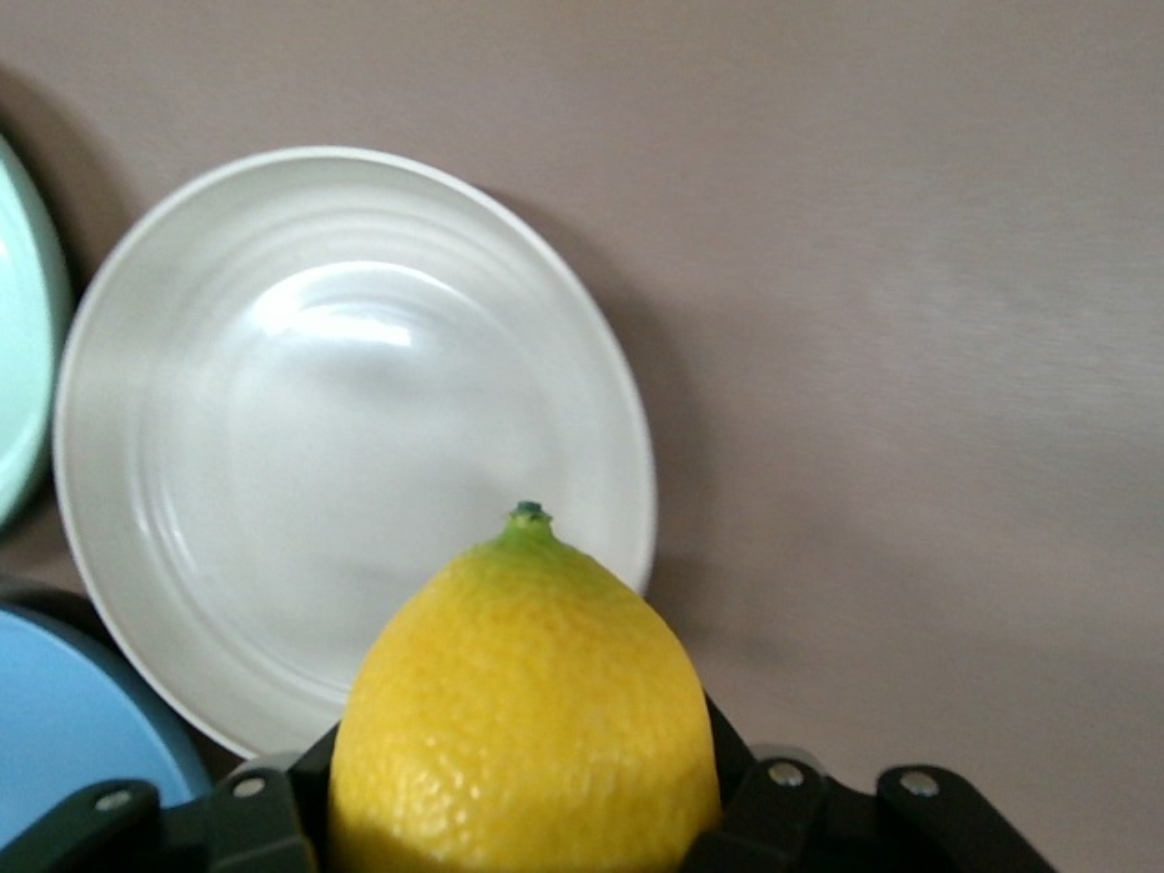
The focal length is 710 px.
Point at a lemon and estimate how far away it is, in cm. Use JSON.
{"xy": [528, 728], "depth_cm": 9.6}
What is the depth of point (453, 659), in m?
0.105
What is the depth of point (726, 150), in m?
0.201
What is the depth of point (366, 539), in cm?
23.6
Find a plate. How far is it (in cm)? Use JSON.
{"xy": [333, 359], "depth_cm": 22.7}
